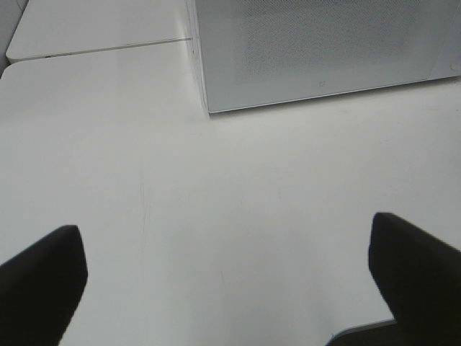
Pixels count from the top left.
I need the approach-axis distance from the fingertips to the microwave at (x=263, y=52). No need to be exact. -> ~38 centimetres
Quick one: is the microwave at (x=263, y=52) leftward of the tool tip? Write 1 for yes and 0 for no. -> 0
